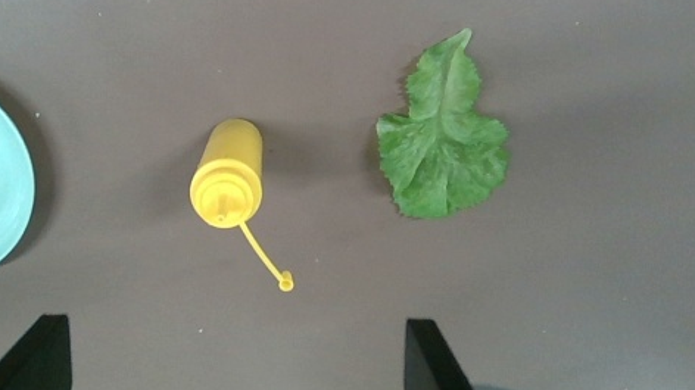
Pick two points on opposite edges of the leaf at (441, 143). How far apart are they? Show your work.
True size ≈ 13.5 cm
Opposite edges: (415, 70), (464, 206)
Apparent size = sqrt((464 - 415)^2 + (206 - 70)^2) = 145 px
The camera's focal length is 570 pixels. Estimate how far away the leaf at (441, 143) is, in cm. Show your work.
Depth = focal length * true size / apparent size = 570 * 13.5 / 145 = 53.1 cm
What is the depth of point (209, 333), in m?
0.56
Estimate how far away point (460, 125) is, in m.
0.49
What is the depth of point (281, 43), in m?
0.49
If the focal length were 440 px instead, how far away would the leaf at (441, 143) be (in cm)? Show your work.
Depth = focal length * true size / apparent size = 440 * 13.5 / 145 = 41.0 cm
